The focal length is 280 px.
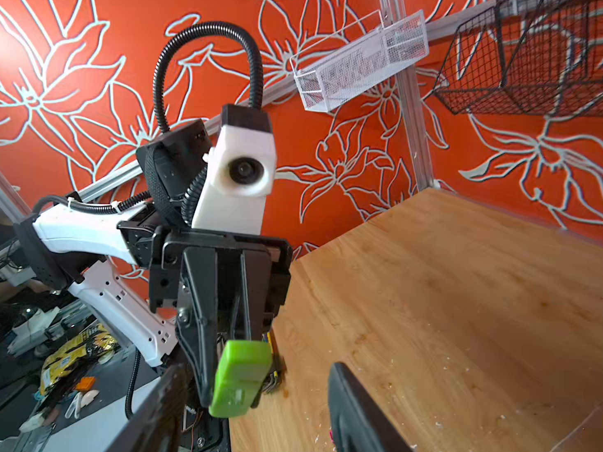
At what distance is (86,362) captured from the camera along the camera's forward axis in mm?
723

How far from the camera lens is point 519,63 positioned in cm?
54.8

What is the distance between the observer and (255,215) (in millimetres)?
199

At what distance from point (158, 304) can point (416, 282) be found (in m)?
0.55

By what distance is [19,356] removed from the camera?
38.19 inches

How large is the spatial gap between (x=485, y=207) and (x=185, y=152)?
745mm

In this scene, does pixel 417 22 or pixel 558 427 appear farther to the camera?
pixel 417 22

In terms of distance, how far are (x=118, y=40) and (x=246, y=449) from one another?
2.592 feet

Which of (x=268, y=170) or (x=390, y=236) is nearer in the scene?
(x=268, y=170)

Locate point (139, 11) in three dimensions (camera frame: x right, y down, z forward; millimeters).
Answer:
(-350, -433, 540)

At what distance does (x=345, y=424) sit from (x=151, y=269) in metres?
0.16

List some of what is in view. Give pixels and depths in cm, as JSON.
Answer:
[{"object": "usb drive", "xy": [241, 377], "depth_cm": 10.8}]

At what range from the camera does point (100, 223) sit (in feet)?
1.10

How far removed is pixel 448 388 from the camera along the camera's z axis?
0.45 meters

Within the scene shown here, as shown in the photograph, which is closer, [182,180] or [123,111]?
[182,180]

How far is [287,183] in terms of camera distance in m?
0.80

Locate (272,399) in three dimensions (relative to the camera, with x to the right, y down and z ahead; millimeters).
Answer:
(-57, 295, 506)

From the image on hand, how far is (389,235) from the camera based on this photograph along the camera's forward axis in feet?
2.58
